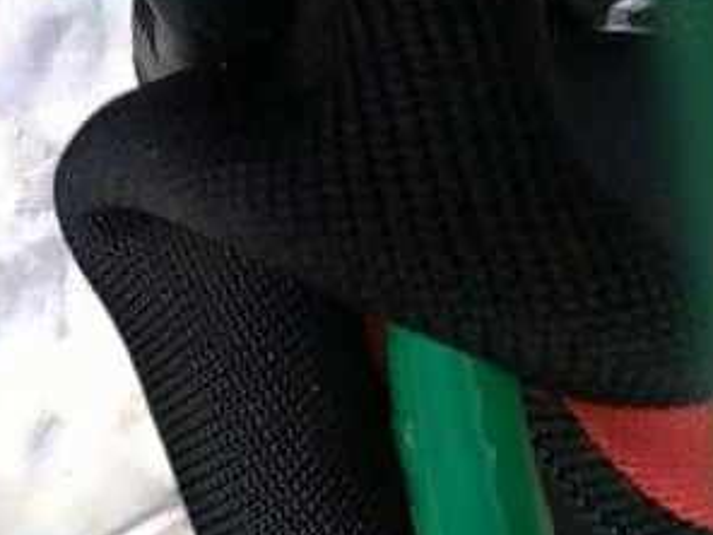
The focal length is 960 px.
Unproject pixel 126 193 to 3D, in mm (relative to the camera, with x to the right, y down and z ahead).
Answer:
(-19, -6, 78)

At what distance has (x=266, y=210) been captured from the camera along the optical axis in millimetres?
61

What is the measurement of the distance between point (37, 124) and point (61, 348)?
0.745 ft

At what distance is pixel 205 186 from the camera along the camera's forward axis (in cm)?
6.6

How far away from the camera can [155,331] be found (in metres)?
0.088

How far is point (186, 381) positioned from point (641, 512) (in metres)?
0.040

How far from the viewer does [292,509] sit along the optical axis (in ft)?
0.277

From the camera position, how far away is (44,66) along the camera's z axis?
0.868m

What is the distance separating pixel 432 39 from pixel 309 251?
0.016m

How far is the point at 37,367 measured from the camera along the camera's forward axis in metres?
0.957

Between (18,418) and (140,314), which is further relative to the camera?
(18,418)

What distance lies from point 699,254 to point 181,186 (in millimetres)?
36

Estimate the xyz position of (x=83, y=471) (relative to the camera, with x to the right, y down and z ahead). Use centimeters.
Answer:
(-27.9, 20.9, 97.3)

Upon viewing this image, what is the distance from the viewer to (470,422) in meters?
0.072

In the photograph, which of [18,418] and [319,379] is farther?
[18,418]

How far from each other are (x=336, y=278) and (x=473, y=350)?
1.2 cm

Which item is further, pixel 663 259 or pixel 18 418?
pixel 18 418

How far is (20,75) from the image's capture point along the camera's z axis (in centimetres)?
87.7

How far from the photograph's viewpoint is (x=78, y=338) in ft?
3.064

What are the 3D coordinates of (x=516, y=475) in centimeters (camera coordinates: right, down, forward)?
(1.2, 1.5, 7.3)
